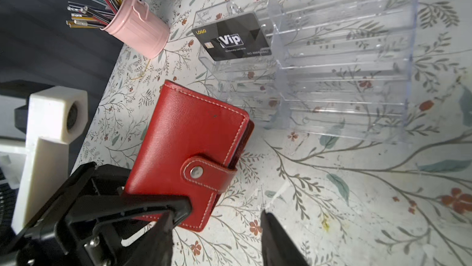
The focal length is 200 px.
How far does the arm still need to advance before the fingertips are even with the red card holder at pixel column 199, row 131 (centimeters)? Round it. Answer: 6 cm.
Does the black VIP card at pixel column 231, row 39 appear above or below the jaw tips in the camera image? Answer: Above.
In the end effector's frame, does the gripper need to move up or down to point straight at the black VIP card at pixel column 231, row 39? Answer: Up.
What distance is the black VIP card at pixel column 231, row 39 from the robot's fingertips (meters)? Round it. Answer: 0.18 m.
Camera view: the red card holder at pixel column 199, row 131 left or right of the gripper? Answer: Left.
